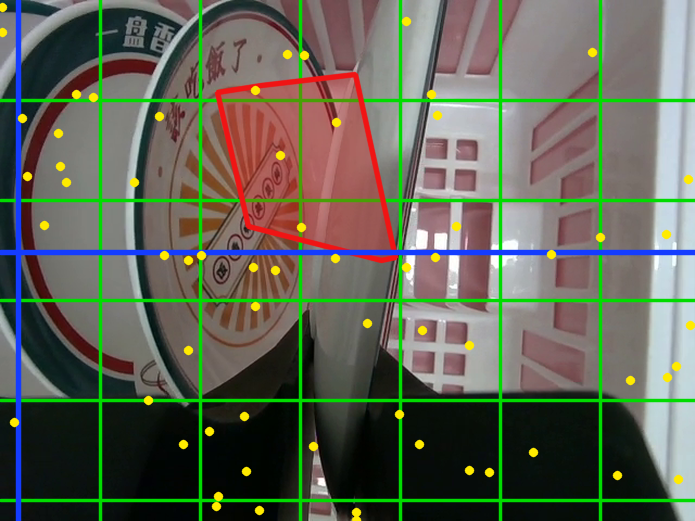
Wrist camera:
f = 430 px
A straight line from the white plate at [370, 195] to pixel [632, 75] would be 13.4 cm long.
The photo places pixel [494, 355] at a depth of 26.8 cm.
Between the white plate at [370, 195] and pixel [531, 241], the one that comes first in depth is the white plate at [370, 195].
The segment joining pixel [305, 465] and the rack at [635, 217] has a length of 13.6 cm.
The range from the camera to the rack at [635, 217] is 14.8 cm.
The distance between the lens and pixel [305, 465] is 10.7 cm.
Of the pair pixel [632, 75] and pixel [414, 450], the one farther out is pixel [632, 75].
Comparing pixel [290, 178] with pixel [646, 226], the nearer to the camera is pixel [646, 226].
